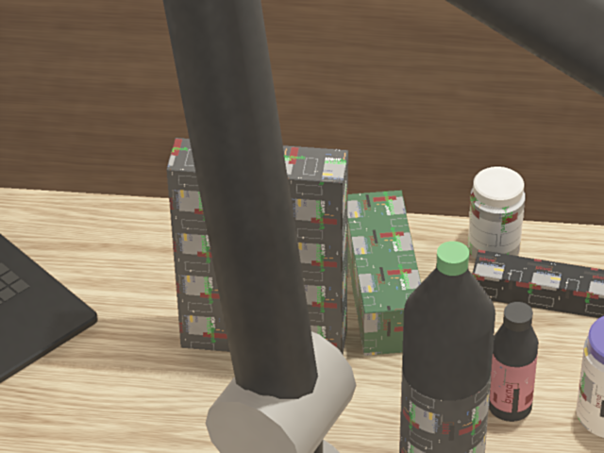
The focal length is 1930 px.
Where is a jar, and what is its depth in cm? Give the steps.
Location: (496, 211)
Edge pixels: (494, 251), (499, 167)
Span in pixels = √((499 - 494)² + (251 - 167)²) = 84 px
Real span ≈ 9.6 cm
Depth = focal length × real span / span in pixels = 1930 × 9.6 / 84 = 220.6 cm
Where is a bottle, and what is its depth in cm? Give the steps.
Location: (446, 360)
Edge pixels: (403, 346), (492, 349)
Span in pixels = √((492 - 403)² + (349 - 346)²) = 89 px
Real span ≈ 8.5 cm
Depth = focal length × real span / span in pixels = 1930 × 8.5 / 89 = 184.3 cm
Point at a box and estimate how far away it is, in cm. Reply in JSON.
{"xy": [380, 268], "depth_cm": 213.5}
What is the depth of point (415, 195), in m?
2.682
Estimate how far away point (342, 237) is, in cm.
199.8
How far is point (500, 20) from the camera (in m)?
1.404
